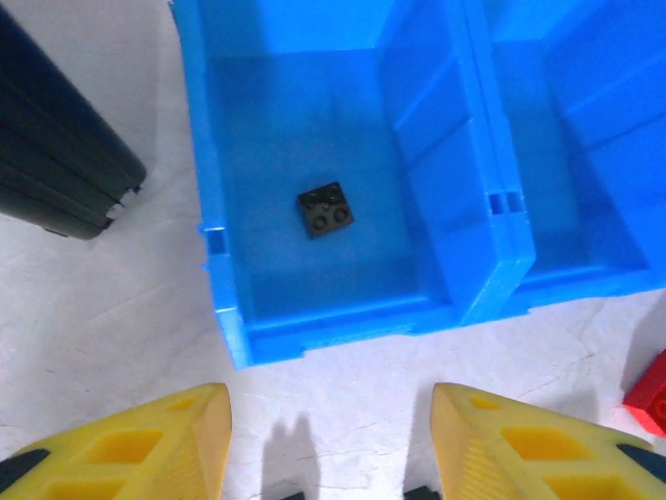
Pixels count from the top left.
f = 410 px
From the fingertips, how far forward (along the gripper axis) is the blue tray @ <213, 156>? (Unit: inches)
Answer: 4.8 inches.
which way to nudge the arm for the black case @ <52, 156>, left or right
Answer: Left.
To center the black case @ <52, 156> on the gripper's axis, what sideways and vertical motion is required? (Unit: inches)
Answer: 4.7 inches to the left, 1.3 inches up.
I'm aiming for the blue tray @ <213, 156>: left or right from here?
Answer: Left.
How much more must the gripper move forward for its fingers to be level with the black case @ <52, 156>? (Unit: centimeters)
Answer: 10.7 centimeters.
